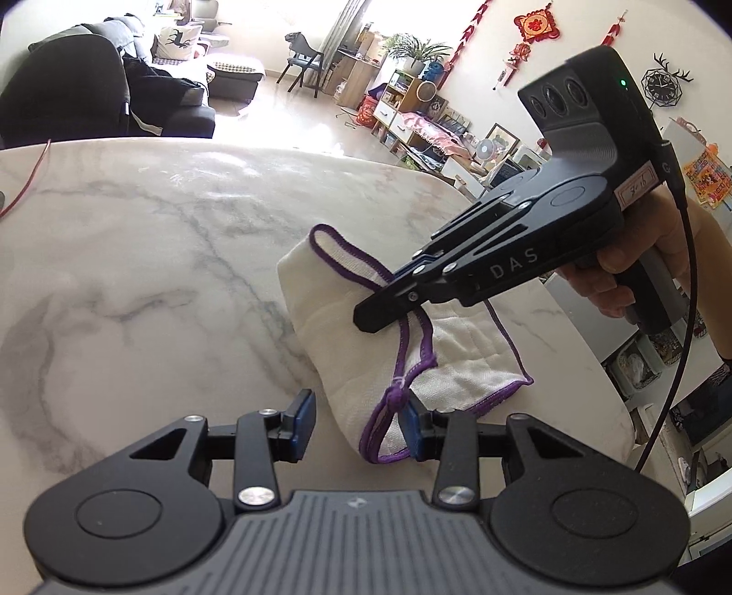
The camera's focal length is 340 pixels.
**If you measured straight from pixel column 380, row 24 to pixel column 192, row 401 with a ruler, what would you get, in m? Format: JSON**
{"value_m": 5.098}

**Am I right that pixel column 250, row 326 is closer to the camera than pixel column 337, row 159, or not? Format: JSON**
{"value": true}

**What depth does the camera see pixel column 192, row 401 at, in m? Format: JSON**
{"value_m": 0.179}

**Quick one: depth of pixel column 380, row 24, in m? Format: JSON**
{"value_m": 3.349}

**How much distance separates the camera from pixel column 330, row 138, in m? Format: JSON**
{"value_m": 2.774}

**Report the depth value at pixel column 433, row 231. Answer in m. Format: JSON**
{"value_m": 0.453}

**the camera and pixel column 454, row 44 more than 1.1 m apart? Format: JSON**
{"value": true}

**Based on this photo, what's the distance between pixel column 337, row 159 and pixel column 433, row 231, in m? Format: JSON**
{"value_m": 0.192}

